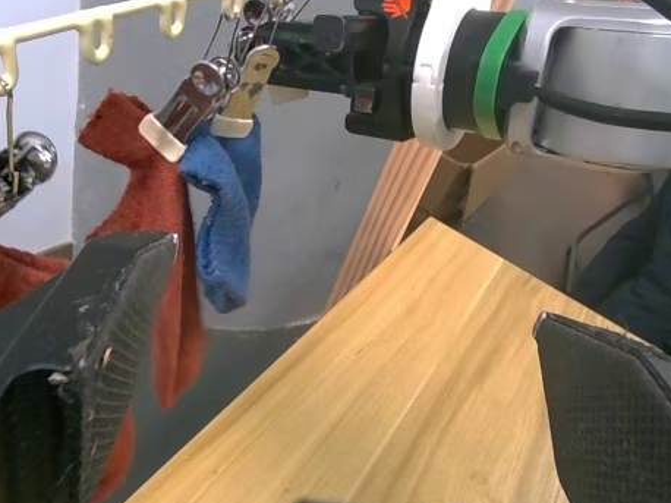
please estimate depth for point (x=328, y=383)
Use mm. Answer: Somewhere near 489 mm.
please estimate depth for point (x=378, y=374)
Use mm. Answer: Somewhere near 500 mm.
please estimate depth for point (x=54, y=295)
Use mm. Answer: Somewhere near 71 mm.
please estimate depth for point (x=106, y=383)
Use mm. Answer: Somewhere near 69 mm.
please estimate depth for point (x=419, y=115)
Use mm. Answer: Somewhere near 226 mm.
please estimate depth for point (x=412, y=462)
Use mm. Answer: Somewhere near 434 mm.
